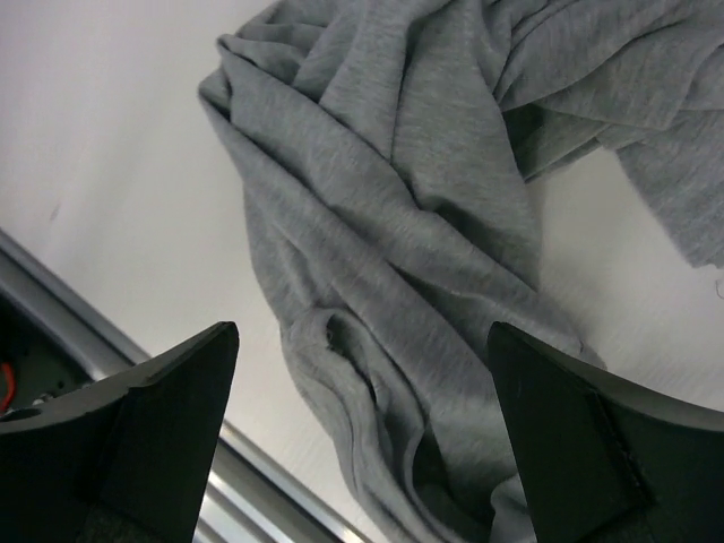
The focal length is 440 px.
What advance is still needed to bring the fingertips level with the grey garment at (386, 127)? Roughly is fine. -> Roughly 9 cm.
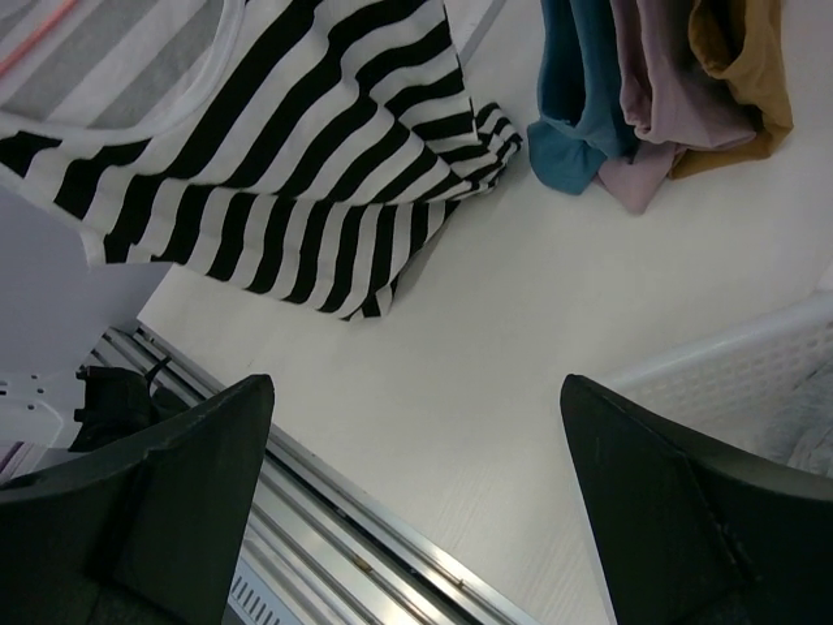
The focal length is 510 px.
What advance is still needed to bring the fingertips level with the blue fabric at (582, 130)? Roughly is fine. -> Roughly 31 cm.
